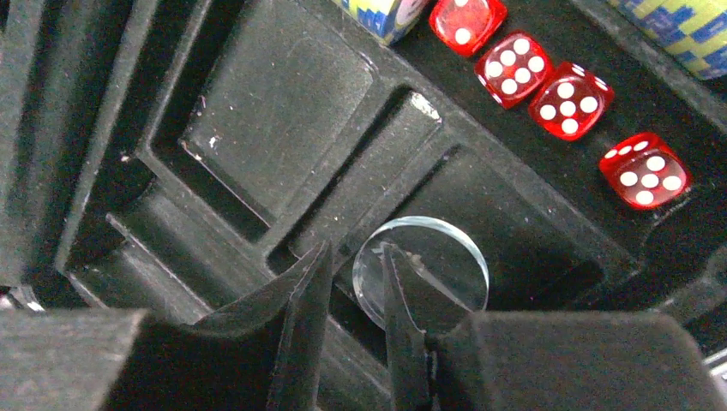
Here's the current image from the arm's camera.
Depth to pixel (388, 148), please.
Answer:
Looks like 15.0 centimetres.
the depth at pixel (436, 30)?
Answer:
11.5 centimetres, roughly.
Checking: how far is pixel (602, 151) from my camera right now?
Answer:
Somewhere near 12.6 centimetres.
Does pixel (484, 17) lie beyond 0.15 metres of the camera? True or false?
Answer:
false
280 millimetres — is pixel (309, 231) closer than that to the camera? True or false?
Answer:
true
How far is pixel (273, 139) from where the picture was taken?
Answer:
Roughly 16.6 centimetres.
